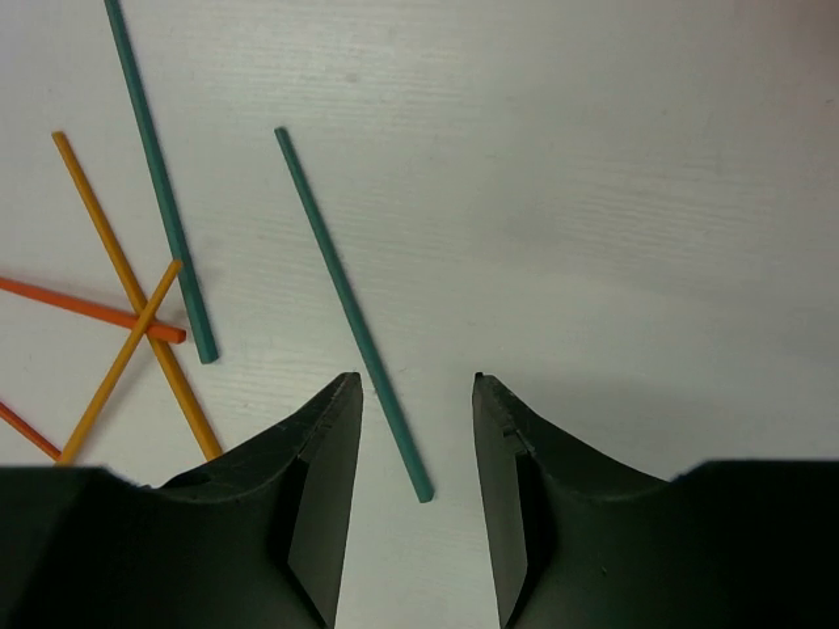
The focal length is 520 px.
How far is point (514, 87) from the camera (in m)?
0.207
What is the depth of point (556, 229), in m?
0.216
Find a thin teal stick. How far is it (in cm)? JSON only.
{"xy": [391, 406], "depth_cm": 24.7}
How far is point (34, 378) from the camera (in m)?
0.288
